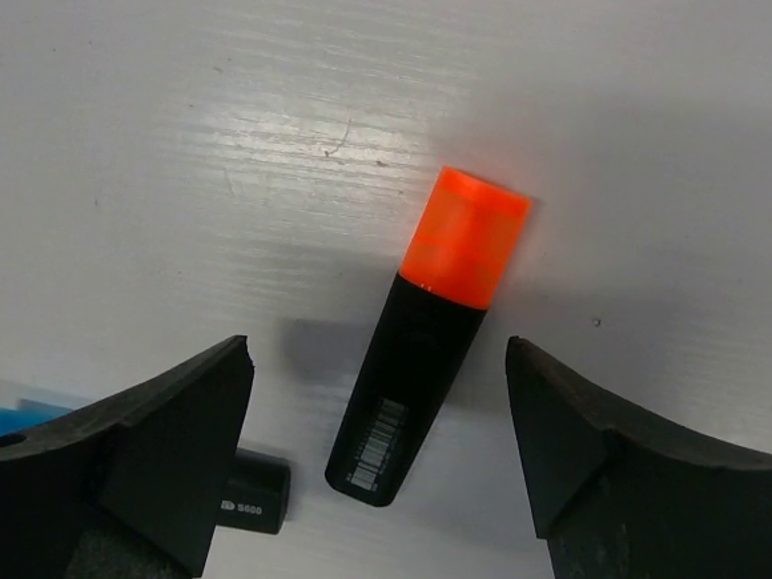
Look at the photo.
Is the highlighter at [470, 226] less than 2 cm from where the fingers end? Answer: no
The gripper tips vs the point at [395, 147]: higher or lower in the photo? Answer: lower
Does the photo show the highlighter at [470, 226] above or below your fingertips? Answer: above
